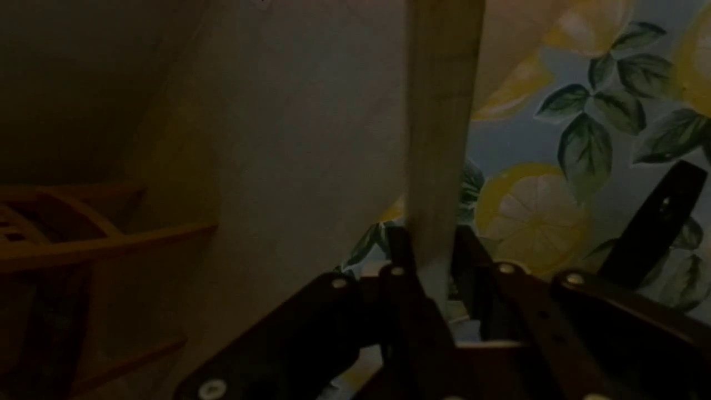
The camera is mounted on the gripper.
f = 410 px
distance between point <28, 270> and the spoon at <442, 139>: 105.9 cm.
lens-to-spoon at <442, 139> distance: 13.4 cm.
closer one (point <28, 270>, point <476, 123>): Point <476, 123>.
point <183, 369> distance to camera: 141.3 cm.
